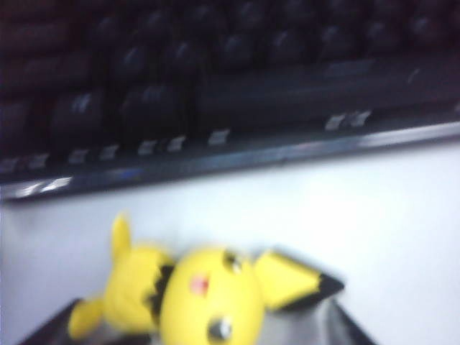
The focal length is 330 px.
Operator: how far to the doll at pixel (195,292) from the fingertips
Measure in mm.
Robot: ~15 mm.
